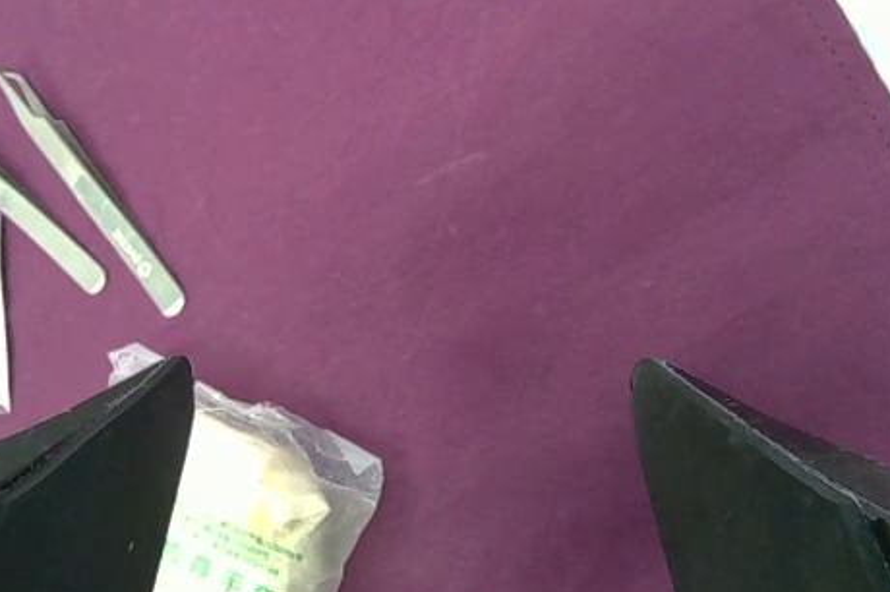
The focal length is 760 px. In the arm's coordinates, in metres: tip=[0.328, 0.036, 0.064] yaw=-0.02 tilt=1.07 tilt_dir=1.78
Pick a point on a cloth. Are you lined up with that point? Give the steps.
Cloth: at (482, 109)
Spot straight below the gripper: (486, 383)
Offset right in the image ≈ 0.002 m
Offset up in the image ≈ 0.071 m
Image right, in the arm's axes = (cos(yaw), sin(yaw)) = (cos(-0.02), sin(-0.02)) = (1.000, -0.020)
Image up, in the arm's axes = (-sin(yaw), cos(yaw)) = (0.020, 1.000)
Move = offset right × image right + offset up × image up = 0.002 × (1.000, -0.020) + 0.071 × (0.020, 1.000) = (0.003, 0.071) m
New position = tip + move = (0.328, 0.036) + (0.003, 0.071) = (0.331, 0.107) m
Length of the move = √(0.003² + 0.071²) = 0.071 m
Lined up (within 0.02 m)? 0.071 ≥ 0.02, so no
